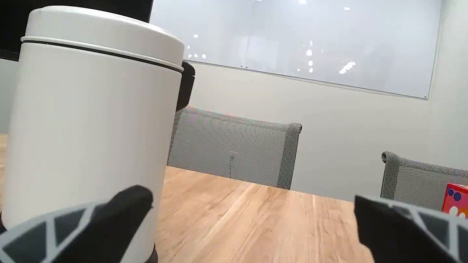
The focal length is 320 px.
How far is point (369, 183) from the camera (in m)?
2.434
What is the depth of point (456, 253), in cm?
7.1
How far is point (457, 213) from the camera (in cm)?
58.1
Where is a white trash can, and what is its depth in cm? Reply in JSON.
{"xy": [99, 77], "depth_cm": 26.4}
